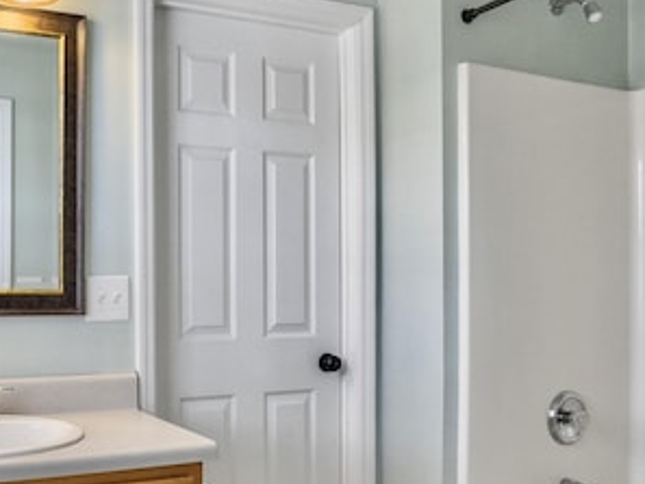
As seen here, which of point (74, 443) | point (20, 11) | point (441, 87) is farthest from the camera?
point (441, 87)

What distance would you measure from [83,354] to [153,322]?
234 mm

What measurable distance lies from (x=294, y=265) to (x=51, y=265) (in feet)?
2.76

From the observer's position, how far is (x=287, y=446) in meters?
2.54

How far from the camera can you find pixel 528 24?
2.72 meters

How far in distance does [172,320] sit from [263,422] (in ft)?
1.56

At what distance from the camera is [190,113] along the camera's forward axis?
2.43 m

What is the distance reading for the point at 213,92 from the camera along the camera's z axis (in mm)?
2487

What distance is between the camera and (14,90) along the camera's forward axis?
6.82 feet

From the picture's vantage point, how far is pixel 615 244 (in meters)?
2.83

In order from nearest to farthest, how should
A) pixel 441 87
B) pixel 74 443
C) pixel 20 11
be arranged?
1. pixel 74 443
2. pixel 20 11
3. pixel 441 87

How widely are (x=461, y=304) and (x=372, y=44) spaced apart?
37.7 inches

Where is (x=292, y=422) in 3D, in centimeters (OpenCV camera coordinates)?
(-11, 62, 256)

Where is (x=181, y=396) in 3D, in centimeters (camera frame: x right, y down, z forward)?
(-46, 50, 235)

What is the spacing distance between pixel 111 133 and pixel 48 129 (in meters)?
0.19

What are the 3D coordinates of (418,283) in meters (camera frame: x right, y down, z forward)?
(0.30, 0.14, 2.52)

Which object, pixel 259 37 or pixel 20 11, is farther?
pixel 259 37

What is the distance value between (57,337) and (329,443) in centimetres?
104

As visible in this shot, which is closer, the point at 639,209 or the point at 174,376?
the point at 174,376

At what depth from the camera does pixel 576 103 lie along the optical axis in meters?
2.75

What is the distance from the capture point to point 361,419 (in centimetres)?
259

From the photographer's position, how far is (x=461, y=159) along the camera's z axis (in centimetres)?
248
